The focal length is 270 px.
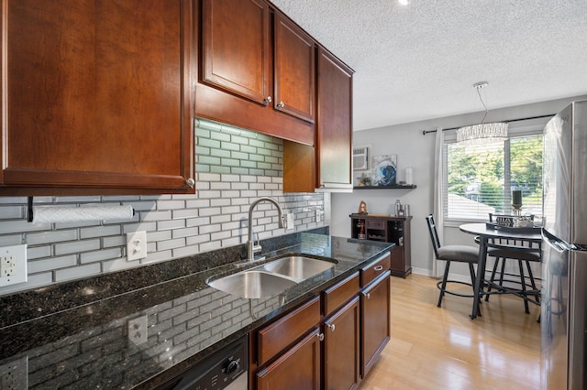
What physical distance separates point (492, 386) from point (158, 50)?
2768 mm

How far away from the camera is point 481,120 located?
3.78 meters

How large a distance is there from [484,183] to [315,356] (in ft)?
12.2

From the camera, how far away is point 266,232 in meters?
1.94

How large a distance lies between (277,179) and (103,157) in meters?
1.29

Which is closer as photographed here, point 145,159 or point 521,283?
point 145,159

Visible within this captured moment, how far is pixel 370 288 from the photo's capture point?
1.79 metres

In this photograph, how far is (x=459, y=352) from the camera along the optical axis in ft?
7.38

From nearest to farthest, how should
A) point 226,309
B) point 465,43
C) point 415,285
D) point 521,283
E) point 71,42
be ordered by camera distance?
point 71,42 → point 226,309 → point 465,43 → point 521,283 → point 415,285

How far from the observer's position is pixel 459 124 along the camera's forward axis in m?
3.91

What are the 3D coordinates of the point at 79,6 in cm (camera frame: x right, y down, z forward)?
(-62, -55, 79)

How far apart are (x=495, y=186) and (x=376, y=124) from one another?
1.91m

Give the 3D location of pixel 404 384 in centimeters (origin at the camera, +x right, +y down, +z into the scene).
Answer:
(77, 133, 189)

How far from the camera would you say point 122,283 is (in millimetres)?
1140

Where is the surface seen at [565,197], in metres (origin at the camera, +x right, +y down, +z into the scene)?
(1.07, 0.01, 1.07)

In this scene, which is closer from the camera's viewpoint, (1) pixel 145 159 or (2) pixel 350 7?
(1) pixel 145 159

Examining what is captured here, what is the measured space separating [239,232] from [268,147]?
65 cm

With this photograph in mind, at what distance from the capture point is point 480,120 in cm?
379

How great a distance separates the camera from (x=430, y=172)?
4172mm

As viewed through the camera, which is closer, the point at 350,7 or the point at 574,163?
the point at 574,163

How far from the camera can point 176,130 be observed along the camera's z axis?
1.02 meters

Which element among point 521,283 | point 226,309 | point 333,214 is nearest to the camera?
point 226,309

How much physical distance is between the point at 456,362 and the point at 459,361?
0.04 meters
